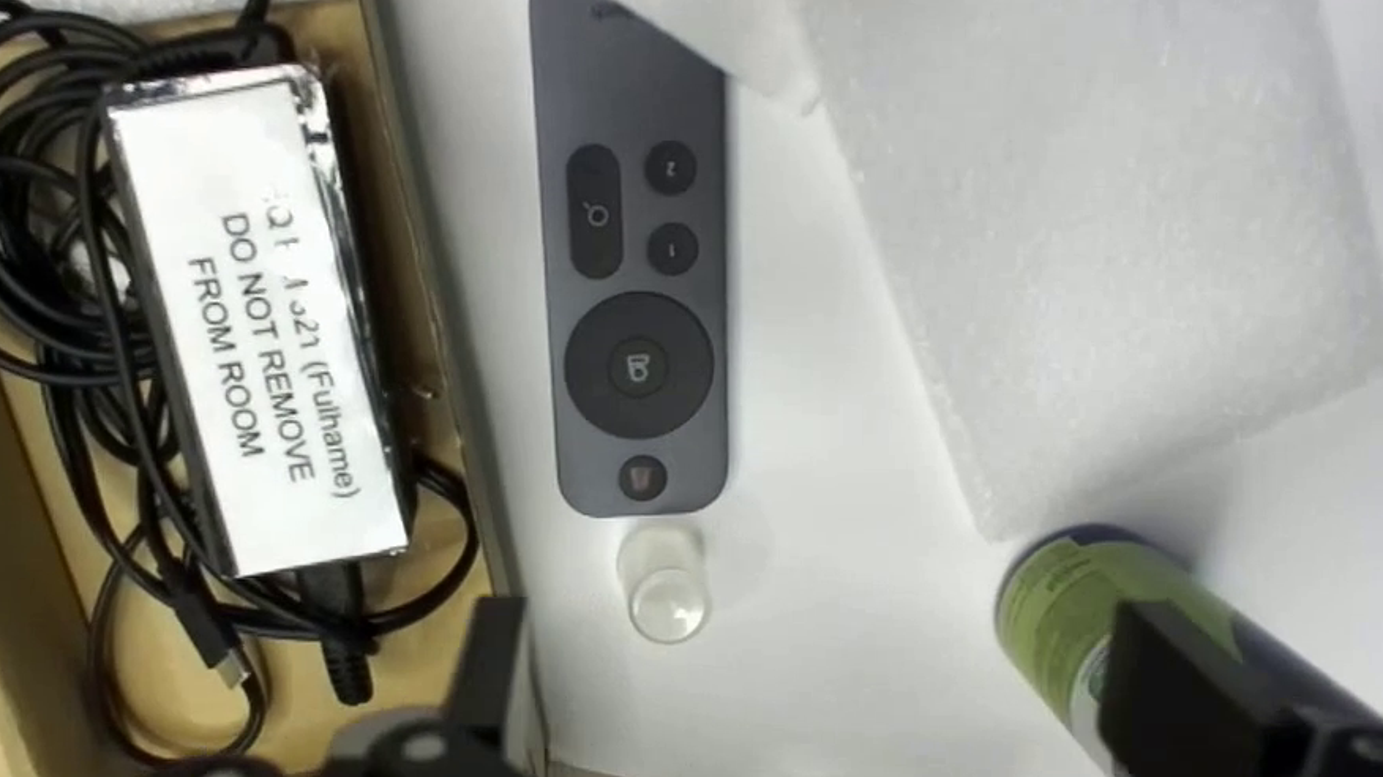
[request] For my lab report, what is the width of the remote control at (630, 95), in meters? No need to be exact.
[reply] Approx. 0.05 m
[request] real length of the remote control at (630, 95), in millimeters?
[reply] Approx. 126 mm
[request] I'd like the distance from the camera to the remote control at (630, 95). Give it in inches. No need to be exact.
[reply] Approx. 11 in
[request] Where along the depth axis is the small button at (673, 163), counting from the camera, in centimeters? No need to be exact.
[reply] Approx. 29 cm
